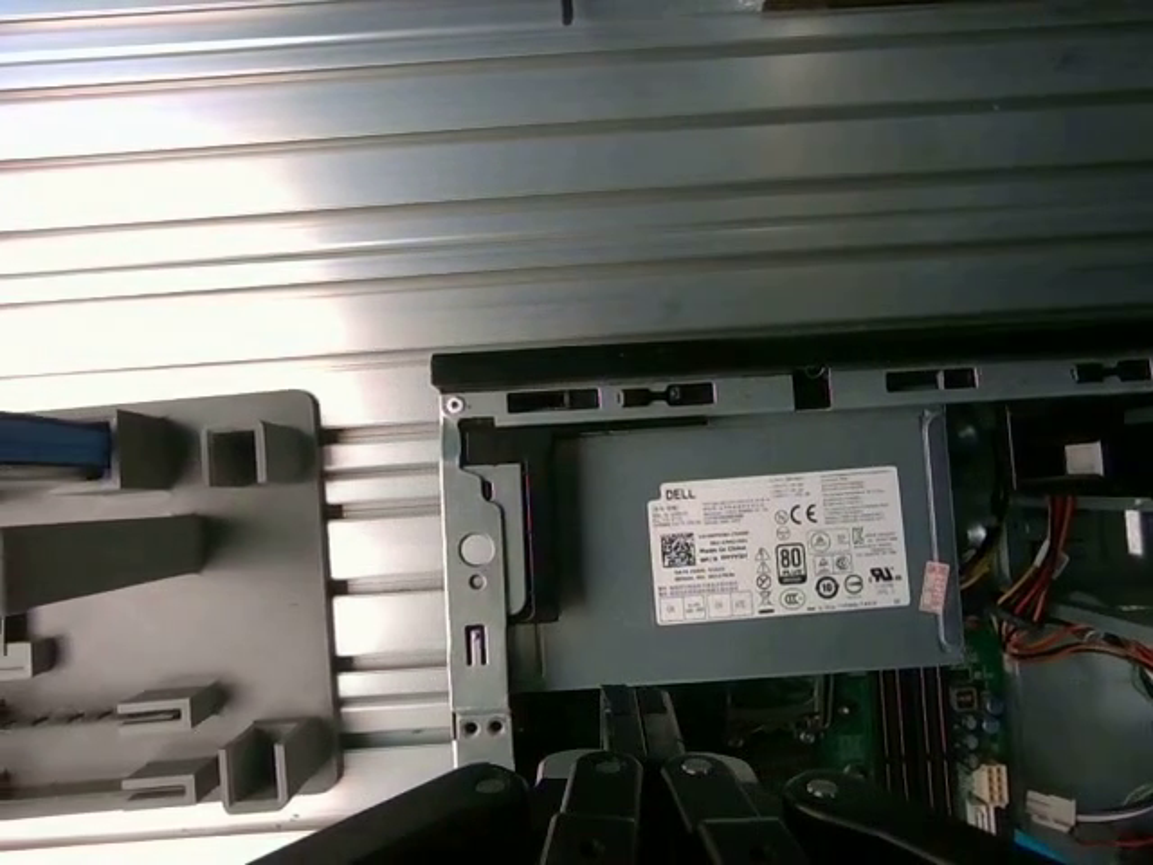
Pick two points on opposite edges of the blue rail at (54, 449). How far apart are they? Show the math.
Actual size ≈ 2.1 cm
Edges: (53, 467), (58, 419)
Size in the image = sqrt((58 - 53)^2 + (467 - 419)^2) = 48 px
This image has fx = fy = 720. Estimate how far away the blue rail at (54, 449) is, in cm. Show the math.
Depth = focal length * actual size / size in the image = 720 * 2.1 / 48 = 31.5 cm
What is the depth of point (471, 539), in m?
0.203
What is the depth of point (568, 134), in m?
0.385
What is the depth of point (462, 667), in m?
0.200
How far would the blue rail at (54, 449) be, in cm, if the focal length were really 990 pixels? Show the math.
Depth = focal length * actual size / size in the image = 990 * 2.1 / 48 = 43.3 cm
